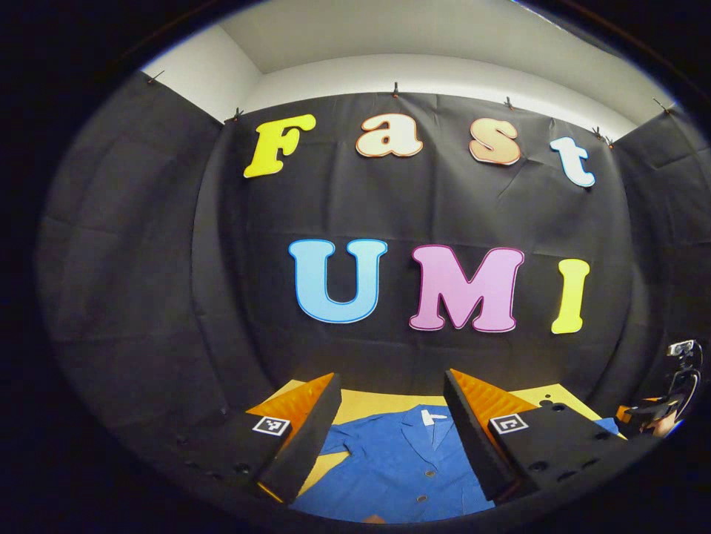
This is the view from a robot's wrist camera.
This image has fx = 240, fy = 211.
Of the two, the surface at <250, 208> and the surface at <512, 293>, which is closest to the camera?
The surface at <512, 293> is in front.
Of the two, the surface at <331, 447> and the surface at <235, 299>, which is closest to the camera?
The surface at <331, 447> is in front.
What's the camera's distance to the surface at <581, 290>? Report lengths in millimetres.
That's 539 mm.
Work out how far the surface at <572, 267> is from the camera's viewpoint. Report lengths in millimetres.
Depth: 547 mm.
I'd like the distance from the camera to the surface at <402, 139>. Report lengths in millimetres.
I'd estimate 702 mm.
